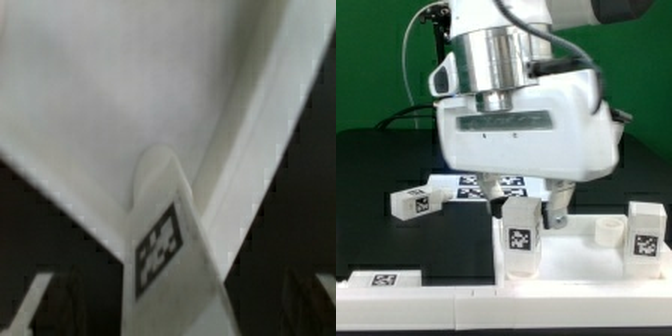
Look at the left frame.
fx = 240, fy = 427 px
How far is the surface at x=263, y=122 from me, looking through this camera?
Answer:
13.1 centimeters.
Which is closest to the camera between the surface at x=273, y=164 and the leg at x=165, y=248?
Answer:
The leg at x=165, y=248.
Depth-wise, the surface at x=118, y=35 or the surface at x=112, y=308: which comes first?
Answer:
The surface at x=118, y=35.
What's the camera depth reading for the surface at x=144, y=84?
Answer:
14.1 centimeters.
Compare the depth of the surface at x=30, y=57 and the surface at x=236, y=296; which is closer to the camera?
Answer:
The surface at x=30, y=57.
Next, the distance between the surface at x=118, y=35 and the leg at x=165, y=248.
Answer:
8.1 centimeters.
